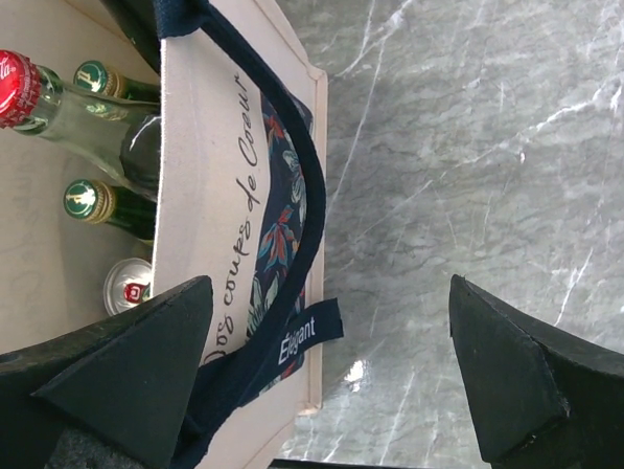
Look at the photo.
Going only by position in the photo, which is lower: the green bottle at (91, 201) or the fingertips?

In the photo, the fingertips appear lower than the green bottle at (91, 201).

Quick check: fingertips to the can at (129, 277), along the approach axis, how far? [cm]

Close to 8.8 centimeters.

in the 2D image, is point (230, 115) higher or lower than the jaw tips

In the 2D image, point (230, 115) appears higher than the jaw tips.

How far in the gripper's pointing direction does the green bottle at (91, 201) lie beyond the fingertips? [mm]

About 95 millimeters.

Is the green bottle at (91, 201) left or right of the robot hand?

Left, no doubt.

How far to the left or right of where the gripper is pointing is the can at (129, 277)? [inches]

6.1 inches left or so.

